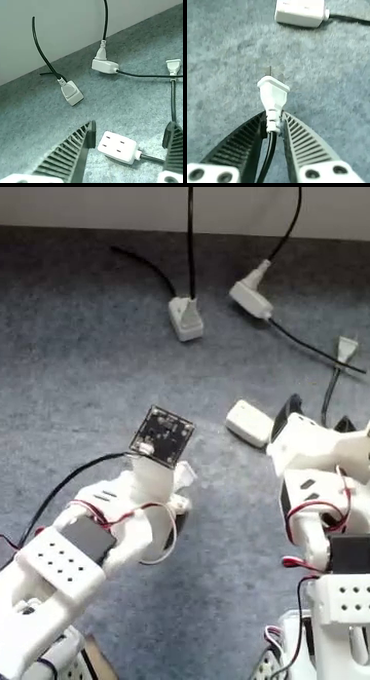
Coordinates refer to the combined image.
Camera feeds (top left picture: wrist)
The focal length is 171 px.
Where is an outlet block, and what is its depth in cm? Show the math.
Pixel: (118, 146)
Edge pixels: (100, 140), (136, 154)
Apparent size = sqrt((136 - 100)**2 + (154 - 140)**2) = 39 px
Real size ~ 5.0 cm
Depth = focal length * real size / apparent size = 171 * 5.0 / 39 = 21.9 cm
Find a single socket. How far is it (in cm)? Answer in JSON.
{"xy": [71, 92], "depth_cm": 31.2}
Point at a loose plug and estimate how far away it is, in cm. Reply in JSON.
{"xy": [173, 65], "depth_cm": 27.5}
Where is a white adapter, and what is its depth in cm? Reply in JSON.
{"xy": [104, 65], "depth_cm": 31.6}
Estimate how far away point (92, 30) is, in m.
0.408
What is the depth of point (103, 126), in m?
0.271
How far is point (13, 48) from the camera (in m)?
0.413
